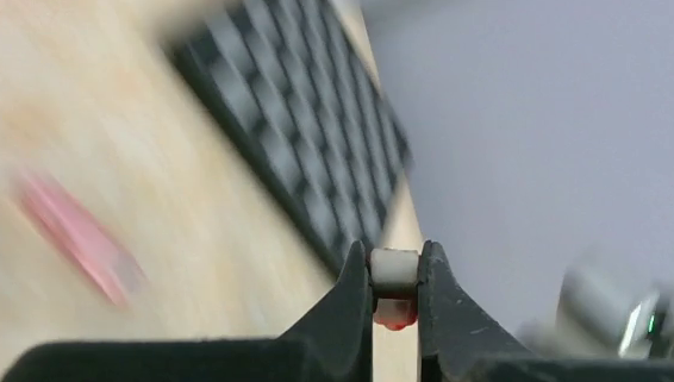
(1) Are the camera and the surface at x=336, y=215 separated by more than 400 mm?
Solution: yep
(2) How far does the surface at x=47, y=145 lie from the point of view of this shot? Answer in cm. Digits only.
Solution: 33
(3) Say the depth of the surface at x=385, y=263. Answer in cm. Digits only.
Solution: 12
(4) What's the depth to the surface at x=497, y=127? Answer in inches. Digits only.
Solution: 30
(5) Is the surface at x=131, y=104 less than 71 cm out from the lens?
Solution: yep
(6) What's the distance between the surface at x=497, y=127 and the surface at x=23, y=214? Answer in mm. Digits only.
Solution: 630
